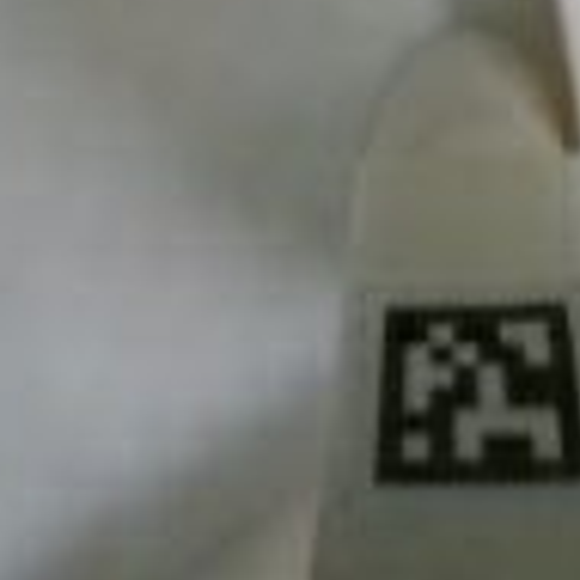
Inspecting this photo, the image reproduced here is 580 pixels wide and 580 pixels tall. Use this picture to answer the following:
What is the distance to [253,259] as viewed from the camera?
0.531 feet

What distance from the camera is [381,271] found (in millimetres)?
100

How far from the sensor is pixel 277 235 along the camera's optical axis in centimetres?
16.1

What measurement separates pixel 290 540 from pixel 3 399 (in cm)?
5.0

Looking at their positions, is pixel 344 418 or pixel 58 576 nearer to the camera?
pixel 344 418

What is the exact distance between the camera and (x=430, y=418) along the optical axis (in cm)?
8.7

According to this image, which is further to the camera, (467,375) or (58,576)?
(58,576)

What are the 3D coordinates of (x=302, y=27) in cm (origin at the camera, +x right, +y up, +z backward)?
(0.2, 2.3, -15.2)

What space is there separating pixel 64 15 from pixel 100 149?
0.042ft

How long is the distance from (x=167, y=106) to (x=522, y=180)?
67mm

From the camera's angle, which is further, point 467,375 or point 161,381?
point 161,381

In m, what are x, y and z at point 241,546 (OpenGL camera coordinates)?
(-0.008, -0.025, -0.173)

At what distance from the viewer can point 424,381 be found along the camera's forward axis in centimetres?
9.0

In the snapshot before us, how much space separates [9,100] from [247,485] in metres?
0.05

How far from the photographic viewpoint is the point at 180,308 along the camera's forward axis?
0.17 meters

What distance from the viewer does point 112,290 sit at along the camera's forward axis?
0.17m

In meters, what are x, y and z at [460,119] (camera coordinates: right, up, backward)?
(0.025, 0.014, -0.138)

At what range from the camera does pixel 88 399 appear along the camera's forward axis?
0.17 m

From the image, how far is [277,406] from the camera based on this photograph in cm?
16.8
